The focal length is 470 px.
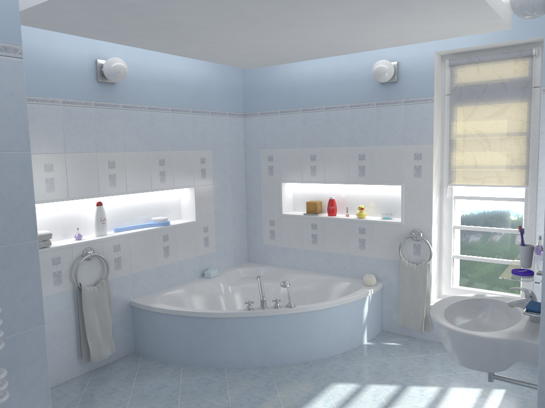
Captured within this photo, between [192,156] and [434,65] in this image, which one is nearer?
[434,65]

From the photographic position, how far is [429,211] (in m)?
3.91

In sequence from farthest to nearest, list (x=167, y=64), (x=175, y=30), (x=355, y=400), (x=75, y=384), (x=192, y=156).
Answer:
(x=192, y=156) → (x=167, y=64) → (x=75, y=384) → (x=355, y=400) → (x=175, y=30)

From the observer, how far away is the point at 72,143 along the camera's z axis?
3412mm

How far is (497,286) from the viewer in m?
3.86

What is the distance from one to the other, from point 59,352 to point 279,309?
5.32ft

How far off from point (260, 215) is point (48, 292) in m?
2.25

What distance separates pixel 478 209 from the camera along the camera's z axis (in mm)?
3878

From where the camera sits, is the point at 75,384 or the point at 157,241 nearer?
the point at 75,384

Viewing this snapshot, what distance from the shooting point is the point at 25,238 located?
5.74 feet

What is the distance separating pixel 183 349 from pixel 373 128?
242 cm

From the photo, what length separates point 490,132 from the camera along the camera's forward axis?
12.2 ft

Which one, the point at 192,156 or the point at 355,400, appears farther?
the point at 192,156

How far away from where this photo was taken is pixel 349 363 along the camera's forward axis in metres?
3.65

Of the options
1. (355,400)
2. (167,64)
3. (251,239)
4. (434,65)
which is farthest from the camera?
(251,239)

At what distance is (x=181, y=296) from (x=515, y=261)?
2.86 meters

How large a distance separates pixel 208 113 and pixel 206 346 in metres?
2.17

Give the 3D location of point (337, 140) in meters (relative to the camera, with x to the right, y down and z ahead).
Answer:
(0.59, -0.59, 4.34)

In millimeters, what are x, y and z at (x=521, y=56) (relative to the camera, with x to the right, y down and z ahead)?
(1863, -1106, 3534)

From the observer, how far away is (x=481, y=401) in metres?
3.06

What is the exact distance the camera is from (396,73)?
155 inches

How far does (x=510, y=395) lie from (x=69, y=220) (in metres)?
3.37

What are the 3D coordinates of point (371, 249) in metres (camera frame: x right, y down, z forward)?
(0.89, 0.41, 4.25)
